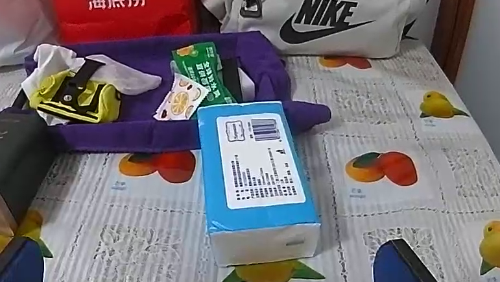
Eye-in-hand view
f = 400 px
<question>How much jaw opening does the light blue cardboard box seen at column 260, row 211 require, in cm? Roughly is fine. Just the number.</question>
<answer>9</answer>
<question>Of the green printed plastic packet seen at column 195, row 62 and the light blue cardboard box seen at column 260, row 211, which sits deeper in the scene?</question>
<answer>green printed plastic packet</answer>
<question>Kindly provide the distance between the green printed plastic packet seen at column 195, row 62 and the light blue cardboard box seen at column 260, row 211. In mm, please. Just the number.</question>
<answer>245</answer>
